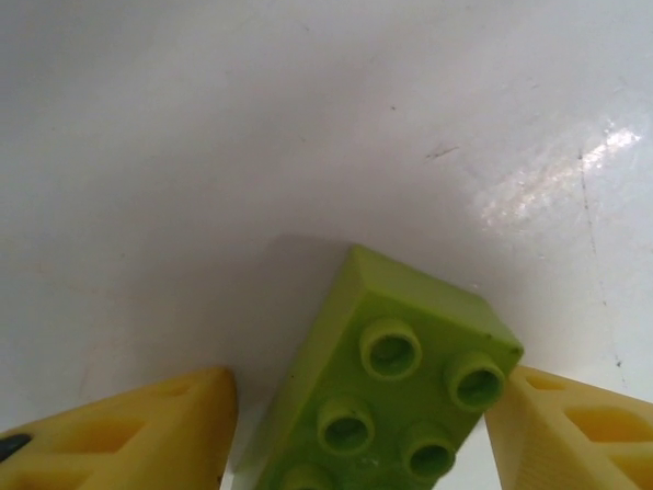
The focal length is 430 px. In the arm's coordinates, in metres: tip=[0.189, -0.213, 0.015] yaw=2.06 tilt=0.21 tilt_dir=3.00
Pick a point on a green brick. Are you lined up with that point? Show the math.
Green brick: at (377, 402)
Spot straight below the gripper: (358, 386)
Gap right in the picture ≈ 0.000 m
Gap up in the picture ≈ 0.013 m (measured in the arm's xy plane; from this camera angle, the point appears below the landing spot)
Picture right, in the arm's axes = (cos(yaw), sin(yaw)) = (cos(2.06), sin(2.06)) = (-0.470, 0.883)
Picture up, in the arm's axes = (-sin(yaw), cos(yaw)) = (-0.883, -0.470)
Move = gap right × picture right + gap up × picture up = 0.000 × (-0.470, 0.883) + 0.013 × (-0.883, -0.470) = (-0.011, -0.006) m
Goal = tip + move = (0.189, -0.213) + (-0.011, -0.006) = (0.178, -0.219) m
Length of the move = √((-0.011)² + (-0.006)²) = 0.013 m
Lined up (within 0.02 m)? 0.013 < 0.02, so yes
